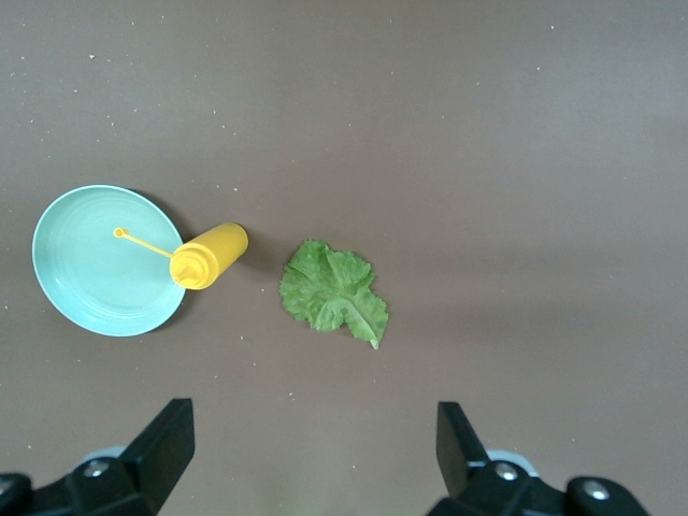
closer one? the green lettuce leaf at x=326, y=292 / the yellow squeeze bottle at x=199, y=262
The yellow squeeze bottle is the nearer one.
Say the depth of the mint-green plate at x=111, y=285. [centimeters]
It's about 55.3 centimeters away.
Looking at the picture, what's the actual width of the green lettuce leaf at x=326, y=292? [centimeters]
roughly 14.6 centimeters
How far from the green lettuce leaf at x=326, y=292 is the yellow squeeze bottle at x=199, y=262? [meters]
I get 0.194 meters.
